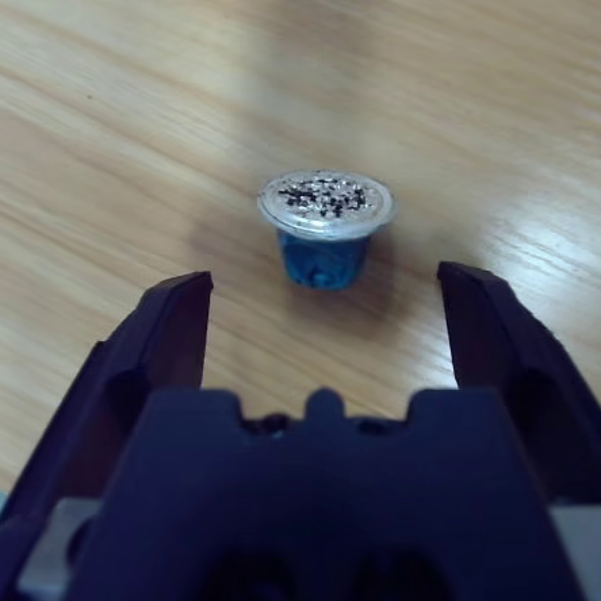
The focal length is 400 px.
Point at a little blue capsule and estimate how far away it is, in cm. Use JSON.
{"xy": [325, 229], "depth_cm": 9.4}
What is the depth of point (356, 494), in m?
0.046
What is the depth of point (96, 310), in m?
0.156
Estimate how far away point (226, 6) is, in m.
0.113
